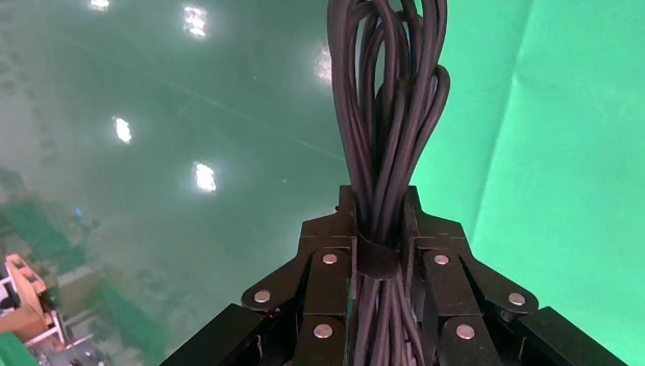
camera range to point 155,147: 33.0in
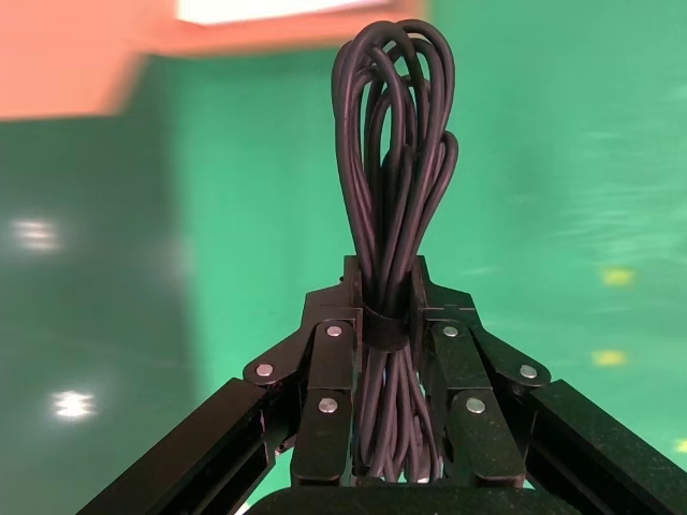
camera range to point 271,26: 11.4in
